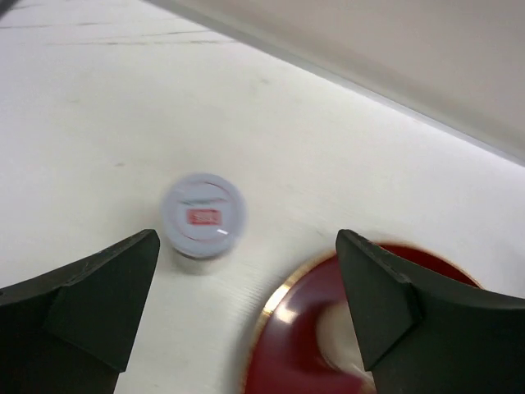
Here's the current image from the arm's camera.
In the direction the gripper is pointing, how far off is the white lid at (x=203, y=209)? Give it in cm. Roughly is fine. That'd be 6 centimetres.
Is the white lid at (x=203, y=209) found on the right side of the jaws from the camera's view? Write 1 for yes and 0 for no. 0
